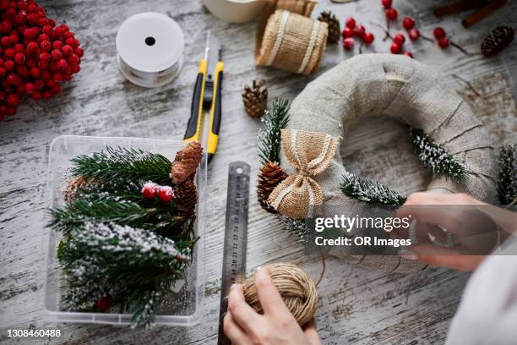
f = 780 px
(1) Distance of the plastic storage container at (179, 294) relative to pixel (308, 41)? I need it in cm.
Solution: approx 35 cm
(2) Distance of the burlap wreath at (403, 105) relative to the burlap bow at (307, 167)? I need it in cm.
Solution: approx 16 cm
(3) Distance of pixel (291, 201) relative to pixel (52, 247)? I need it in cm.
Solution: approx 28 cm
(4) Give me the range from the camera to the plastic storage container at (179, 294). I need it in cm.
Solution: Somewhere near 90 cm.
